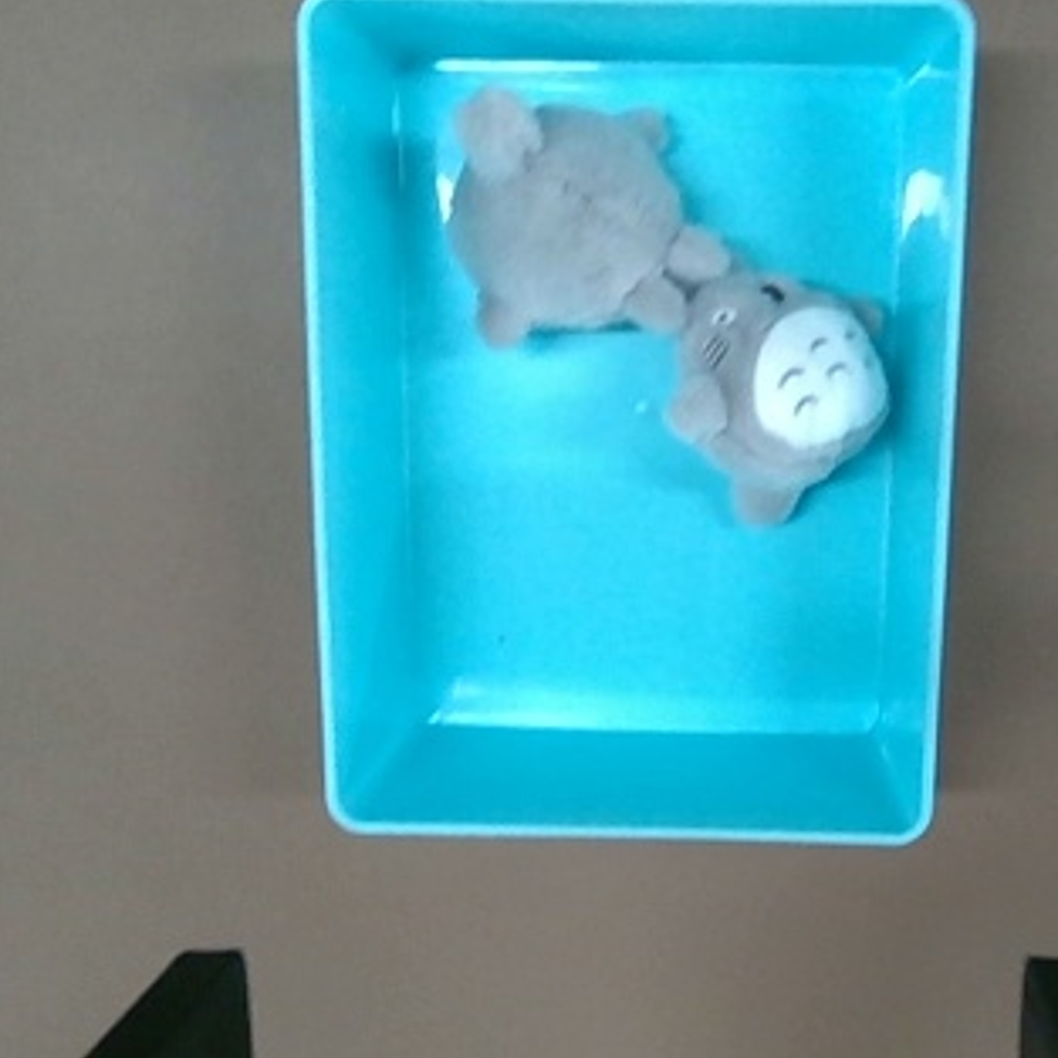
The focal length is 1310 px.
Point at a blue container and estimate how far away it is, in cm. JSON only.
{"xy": [566, 650], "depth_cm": 61.7}
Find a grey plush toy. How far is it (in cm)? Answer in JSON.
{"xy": [566, 211], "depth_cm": 51.3}
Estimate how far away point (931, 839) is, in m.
0.633
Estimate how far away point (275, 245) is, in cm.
58.3
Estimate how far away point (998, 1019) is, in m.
0.651
